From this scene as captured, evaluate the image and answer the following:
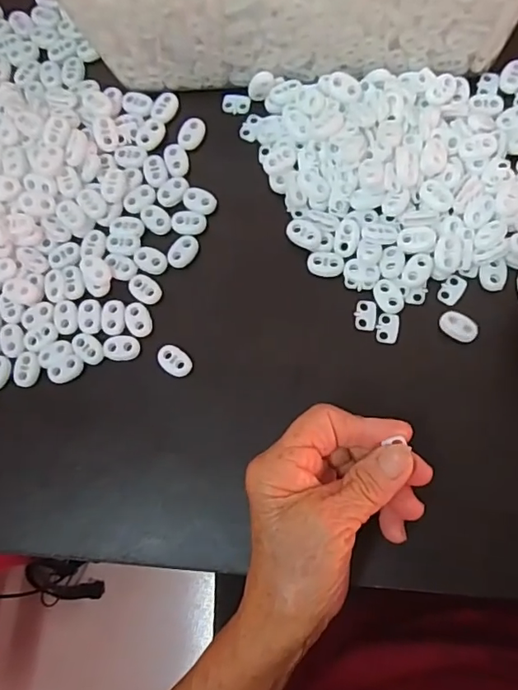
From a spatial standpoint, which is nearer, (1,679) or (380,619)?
(380,619)

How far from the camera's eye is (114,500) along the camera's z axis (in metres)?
0.311

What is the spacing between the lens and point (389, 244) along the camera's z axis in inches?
12.73

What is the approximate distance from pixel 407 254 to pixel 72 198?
21.9 cm

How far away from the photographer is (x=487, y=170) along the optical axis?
1.061 ft

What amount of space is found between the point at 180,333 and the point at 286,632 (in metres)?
0.185

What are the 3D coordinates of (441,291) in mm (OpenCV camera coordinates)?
(112, -31, 319)

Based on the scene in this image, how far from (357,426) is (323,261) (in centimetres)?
12.2

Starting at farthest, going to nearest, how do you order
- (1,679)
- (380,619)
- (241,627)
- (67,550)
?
(1,679) > (380,619) > (67,550) > (241,627)

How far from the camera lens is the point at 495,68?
359 millimetres

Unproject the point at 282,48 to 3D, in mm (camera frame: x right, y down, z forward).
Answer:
(16, -180, 347)

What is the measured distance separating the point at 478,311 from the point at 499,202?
64 mm

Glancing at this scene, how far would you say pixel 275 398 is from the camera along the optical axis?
0.314 m

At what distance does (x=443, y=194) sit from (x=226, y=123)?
0.503 ft

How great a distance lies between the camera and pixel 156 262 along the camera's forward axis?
347 millimetres

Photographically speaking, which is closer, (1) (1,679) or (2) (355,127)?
(2) (355,127)

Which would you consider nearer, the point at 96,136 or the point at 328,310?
the point at 328,310

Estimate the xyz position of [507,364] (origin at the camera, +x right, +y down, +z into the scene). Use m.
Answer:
(0.153, 0.014, 0.313)

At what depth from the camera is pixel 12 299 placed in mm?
348

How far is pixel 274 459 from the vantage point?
0.782 feet

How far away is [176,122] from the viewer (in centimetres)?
37.7

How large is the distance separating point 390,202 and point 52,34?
0.917 feet

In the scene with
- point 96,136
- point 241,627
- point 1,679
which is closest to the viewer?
point 241,627
